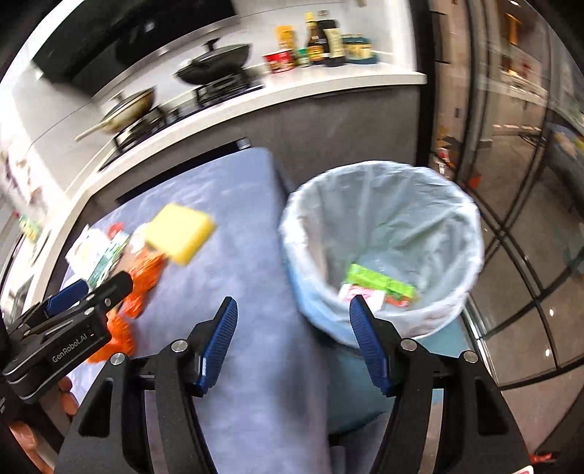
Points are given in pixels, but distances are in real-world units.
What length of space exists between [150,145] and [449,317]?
839 mm

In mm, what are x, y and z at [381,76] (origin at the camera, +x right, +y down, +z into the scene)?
(277, -529, 523)

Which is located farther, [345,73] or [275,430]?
[345,73]

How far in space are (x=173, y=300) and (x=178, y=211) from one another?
5.56 inches

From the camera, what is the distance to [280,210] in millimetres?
327

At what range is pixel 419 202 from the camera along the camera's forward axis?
1.042 feet

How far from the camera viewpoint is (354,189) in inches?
13.69

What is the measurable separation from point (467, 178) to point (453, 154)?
150 mm

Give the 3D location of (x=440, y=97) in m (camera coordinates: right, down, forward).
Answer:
(0.558, -0.564, 0.587)

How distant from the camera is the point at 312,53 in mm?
724

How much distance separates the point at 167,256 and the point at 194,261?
5.2 centimetres

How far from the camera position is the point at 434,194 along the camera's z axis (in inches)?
11.14

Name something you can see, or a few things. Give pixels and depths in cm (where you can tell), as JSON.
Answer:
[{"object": "pink-and-white cup", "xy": [360, 292]}, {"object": "bin", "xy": [383, 248], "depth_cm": 44.2}]

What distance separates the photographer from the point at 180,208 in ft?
1.072

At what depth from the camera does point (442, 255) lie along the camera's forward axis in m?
0.312

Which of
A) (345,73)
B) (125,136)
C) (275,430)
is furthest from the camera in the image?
(125,136)

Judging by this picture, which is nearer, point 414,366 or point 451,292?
point 414,366

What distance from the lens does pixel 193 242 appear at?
0.283 metres
